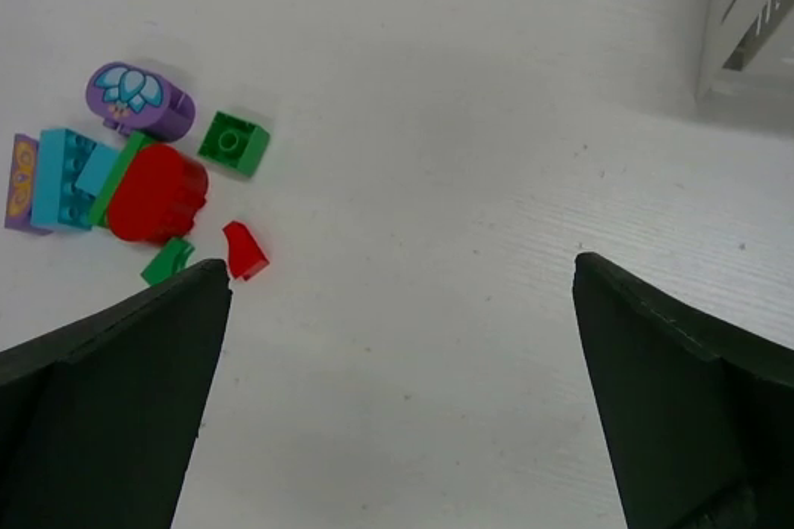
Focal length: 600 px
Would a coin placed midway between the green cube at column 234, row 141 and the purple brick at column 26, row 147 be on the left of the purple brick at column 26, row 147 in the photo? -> no
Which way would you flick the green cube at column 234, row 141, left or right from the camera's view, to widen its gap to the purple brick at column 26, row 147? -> right
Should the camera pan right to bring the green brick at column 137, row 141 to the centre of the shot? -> no
